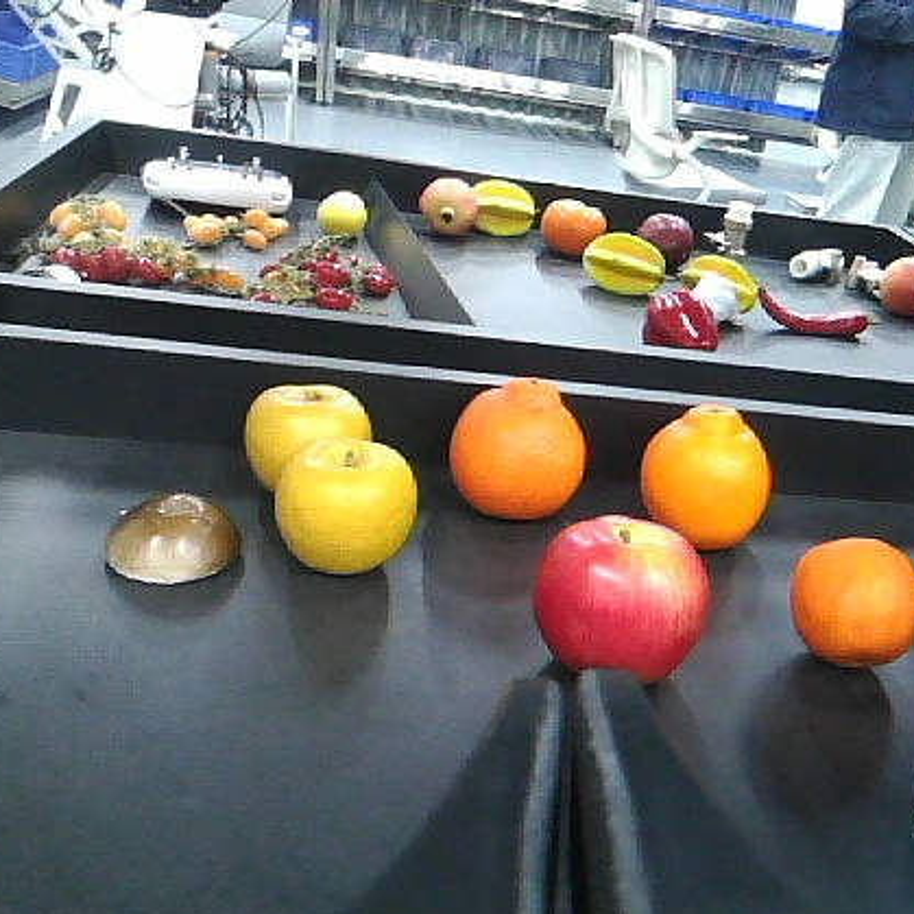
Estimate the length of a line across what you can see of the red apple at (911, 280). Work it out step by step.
True size ≈ 7.9 cm
Edges: (911, 256), (911, 315)
Size in the image = 315 - 256 = 59 px
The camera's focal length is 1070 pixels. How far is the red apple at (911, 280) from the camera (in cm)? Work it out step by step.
Distance = focal length · true size / size in the image = 1070 · 7.9 / 59 = 143.3 cm
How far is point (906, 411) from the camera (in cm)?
98.9
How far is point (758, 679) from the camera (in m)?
0.622
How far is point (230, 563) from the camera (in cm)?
63.8
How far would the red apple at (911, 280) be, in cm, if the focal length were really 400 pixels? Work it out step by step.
Distance = focal length · true size / size in the image = 400 · 7.9 / 59 = 53.6 cm
